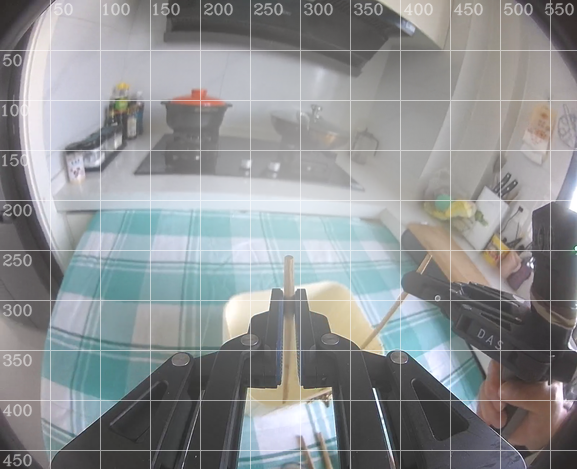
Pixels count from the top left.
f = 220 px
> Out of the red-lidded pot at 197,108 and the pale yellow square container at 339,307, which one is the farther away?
the red-lidded pot
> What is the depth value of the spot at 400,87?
approx. 31.2 inches
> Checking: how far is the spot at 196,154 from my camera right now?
approx. 25.1 inches
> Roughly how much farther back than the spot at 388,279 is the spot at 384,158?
approx. 17.9 inches
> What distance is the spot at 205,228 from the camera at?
approx. 19.1 inches
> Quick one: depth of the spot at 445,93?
approx. 22.7 inches
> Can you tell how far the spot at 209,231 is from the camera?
approx. 19.0 inches
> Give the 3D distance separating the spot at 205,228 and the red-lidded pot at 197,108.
approx. 15.0 inches
